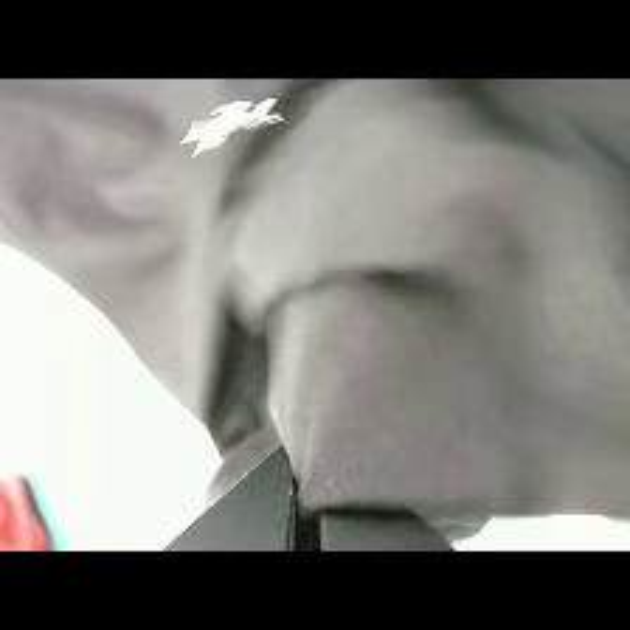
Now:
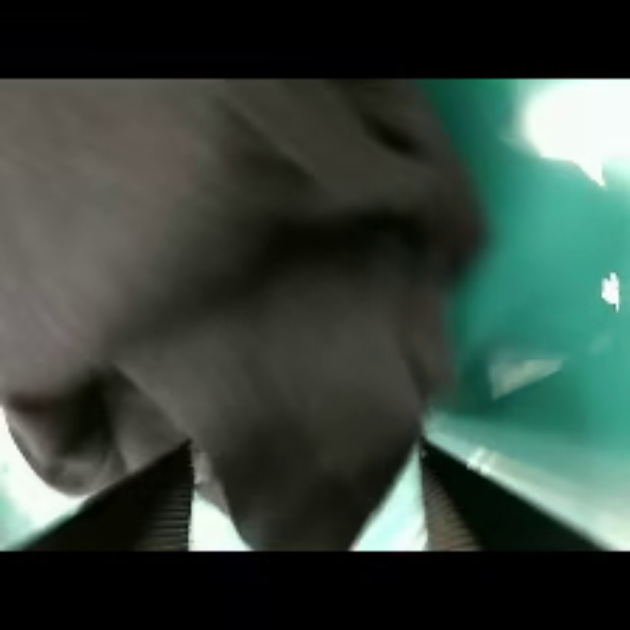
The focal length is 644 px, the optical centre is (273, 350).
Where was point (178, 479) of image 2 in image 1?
on the gripper
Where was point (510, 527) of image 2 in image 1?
on the gripper
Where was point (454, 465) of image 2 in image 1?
on the gripper
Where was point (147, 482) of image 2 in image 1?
on the gripper
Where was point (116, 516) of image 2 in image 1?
on the gripper
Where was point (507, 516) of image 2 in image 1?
on the gripper
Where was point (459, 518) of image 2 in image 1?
on the gripper
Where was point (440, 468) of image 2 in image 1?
on the gripper
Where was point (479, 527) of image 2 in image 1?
on the gripper
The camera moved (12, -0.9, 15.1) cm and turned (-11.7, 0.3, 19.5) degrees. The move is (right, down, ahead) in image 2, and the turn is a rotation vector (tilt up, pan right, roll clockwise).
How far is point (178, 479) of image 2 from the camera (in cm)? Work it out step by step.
In image 1: it moves with the camera, so can't triangulate
Depth by eye ≈ 13.9 cm
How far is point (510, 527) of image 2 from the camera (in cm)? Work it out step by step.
In image 1: it moves with the camera, so can't triangulate
Depth by eye ≈ 11.0 cm
